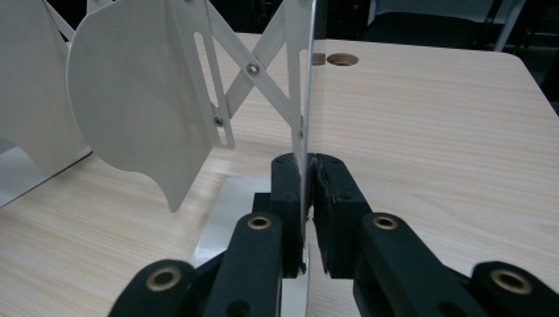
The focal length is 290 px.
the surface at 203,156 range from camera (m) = 0.236
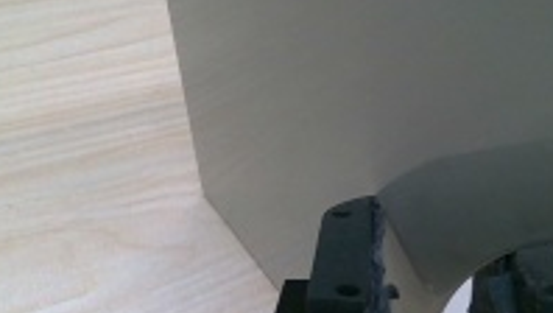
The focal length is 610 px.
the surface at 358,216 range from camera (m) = 0.096
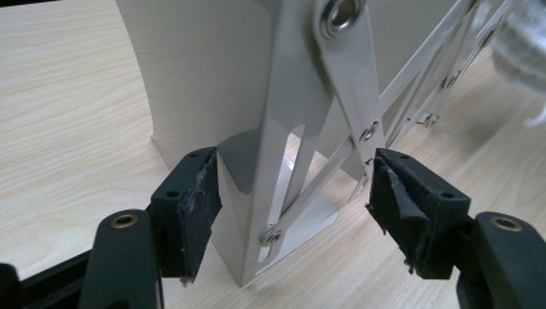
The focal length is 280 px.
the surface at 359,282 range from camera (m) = 0.168
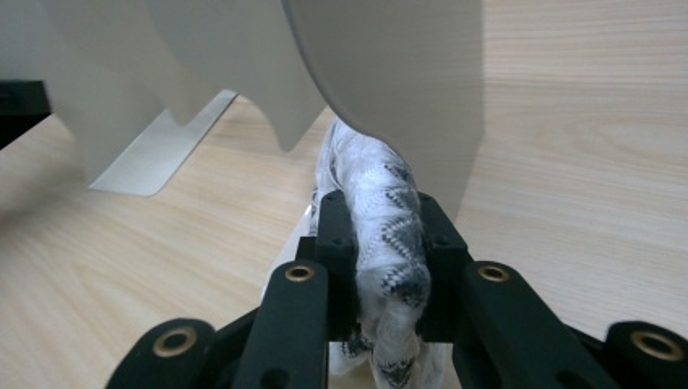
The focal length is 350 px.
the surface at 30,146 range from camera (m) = 0.405
